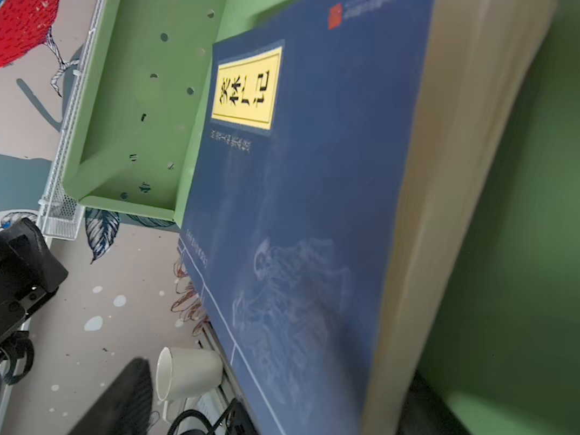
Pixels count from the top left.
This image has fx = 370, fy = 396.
Is 12 centimeters more than the distance from the fingertips to the book at pixel x=363, y=95? True or false? Answer: True.
